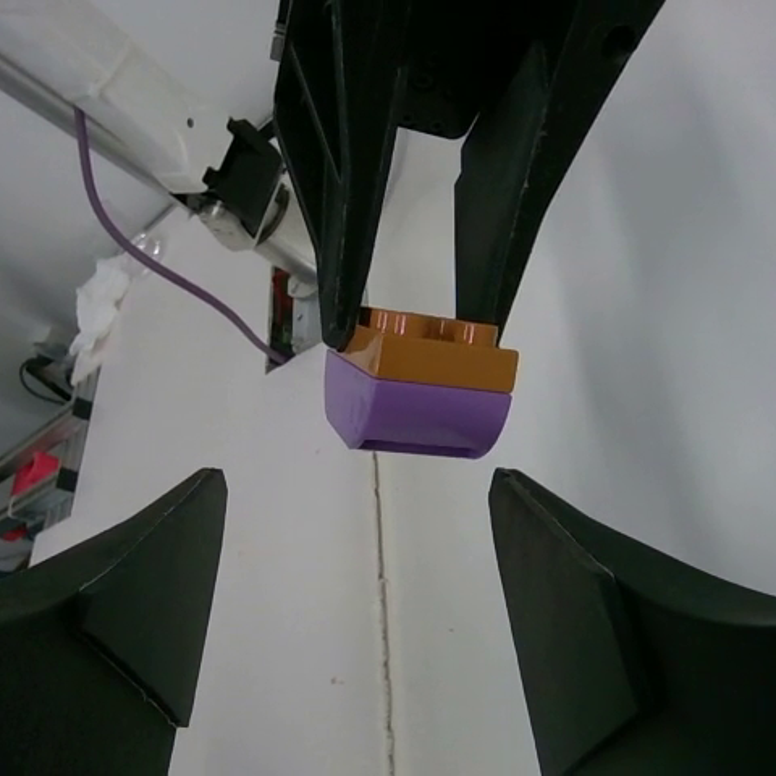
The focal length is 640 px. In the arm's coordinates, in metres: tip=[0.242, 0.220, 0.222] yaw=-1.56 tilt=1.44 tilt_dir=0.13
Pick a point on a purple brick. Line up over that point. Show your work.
Purple brick: pixel (417, 413)
Where the gripper would land: (678, 630)
Gap right in the picture ≈ 0.024 m, after correcting for the viewing angle (in raw pixels, the point is left of the landing spot)
Gap up in the picture ≈ 0.009 m
Picture right, in the arm's axes = (cos(yaw), sin(yaw)) = (cos(-1.56), sin(-1.56)) = (0.011, -1.000)
Picture up, in the arm's axes = (-sin(yaw), cos(yaw)) = (1.000, 0.011)
Move = gap right · picture right + gap up · picture up = 0.024 · (0.011, -1.000) + 0.009 · (1.000, 0.011) = (0.009, -0.024) m
New position = tip + move = (0.242, 0.220) + (0.009, -0.024) = (0.251, 0.196) m
Distance to move = √(0.009² + (-0.024)²) = 0.026 m
Lined up already (within 0.02 m)? 0.026 ≥ 0.02, so no
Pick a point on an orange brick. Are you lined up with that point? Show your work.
Orange brick: pixel (429, 351)
Where the gripper would land: (678, 630)
Gap right in the picture ≈ 0.032 m, after correcting for the viewing angle (in raw pixels, the point is left of the landing spot)
Gap up in the picture ≈ 0.018 m
Picture right, in the arm's axes = (cos(yaw), sin(yaw)) = (cos(-1.56), sin(-1.56)) = (0.011, -1.000)
Picture up, in the arm's axes = (-sin(yaw), cos(yaw)) = (1.000, 0.011)
Move = gap right · picture right + gap up · picture up = 0.032 · (0.011, -1.000) + 0.018 · (1.000, 0.011) = (0.018, -0.032) m
New position = tip + move = (0.242, 0.220) + (0.018, -0.032) = (0.260, 0.188) m
Distance to move = √(0.018² + (-0.032)²) = 0.037 m
Lined up (within 0.02 m)? 0.037 ≥ 0.02, so no
